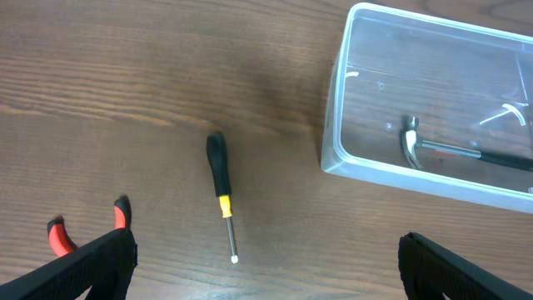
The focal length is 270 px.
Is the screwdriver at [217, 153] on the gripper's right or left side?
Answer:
Left
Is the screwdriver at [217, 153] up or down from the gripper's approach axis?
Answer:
Down
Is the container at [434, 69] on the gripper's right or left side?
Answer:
Right
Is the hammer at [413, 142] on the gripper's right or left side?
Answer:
Right
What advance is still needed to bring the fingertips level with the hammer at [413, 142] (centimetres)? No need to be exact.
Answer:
25cm
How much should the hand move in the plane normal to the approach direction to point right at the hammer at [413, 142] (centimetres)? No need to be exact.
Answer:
19cm to the right, 7cm down
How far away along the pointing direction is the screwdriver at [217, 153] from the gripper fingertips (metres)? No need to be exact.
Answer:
0.22m
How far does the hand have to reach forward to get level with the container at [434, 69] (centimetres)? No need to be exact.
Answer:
31cm
